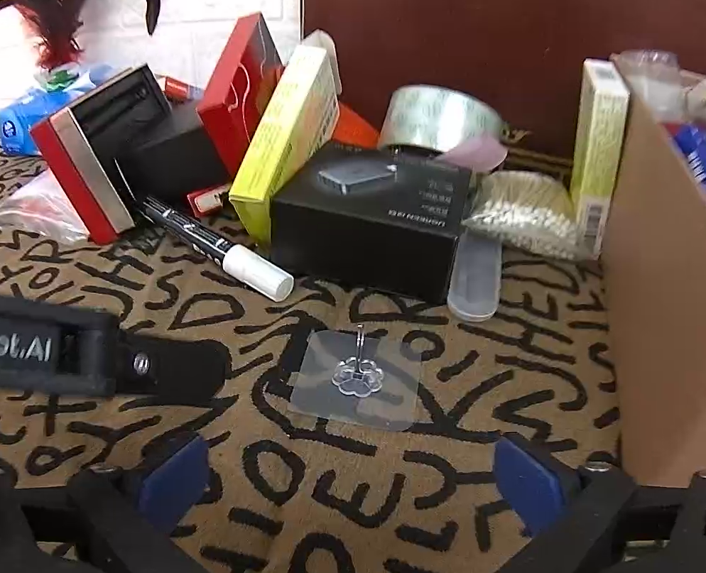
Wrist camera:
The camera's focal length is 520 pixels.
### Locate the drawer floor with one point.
not in frame

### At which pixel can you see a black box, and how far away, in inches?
(369, 221), 10.8 in

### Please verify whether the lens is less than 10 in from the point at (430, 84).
no

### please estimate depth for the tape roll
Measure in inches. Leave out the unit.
14.2

